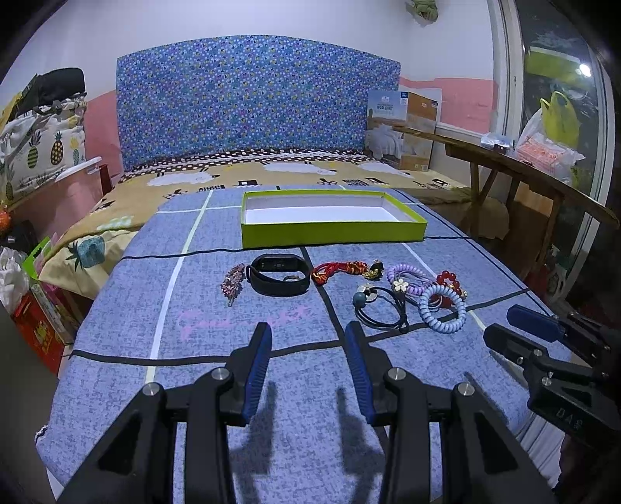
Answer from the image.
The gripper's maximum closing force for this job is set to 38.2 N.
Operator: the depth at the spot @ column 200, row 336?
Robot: From the lens, the spot @ column 200, row 336 is about 17.9 cm away.
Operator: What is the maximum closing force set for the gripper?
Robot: The maximum closing force is set to 38.2 N.
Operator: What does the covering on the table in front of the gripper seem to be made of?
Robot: It seems to be made of fabric.
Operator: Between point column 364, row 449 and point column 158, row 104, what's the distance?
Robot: The distance of point column 364, row 449 from point column 158, row 104 is about 167.0 cm.
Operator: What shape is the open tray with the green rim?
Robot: The tray is rectangular.
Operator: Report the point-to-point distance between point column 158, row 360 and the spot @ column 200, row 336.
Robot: Taking depth into account, point column 158, row 360 and the spot @ column 200, row 336 are 4.3 cm apart.
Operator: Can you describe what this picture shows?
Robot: Black gripper jaws reach over a blue cloth-covered surface holding several bracelets and hair ties, a black wristband and a green-edged tray, with a bed and a wooden table in the background.
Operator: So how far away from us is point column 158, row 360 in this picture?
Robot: The image puts point column 158, row 360 at a depth of 15.2 cm.
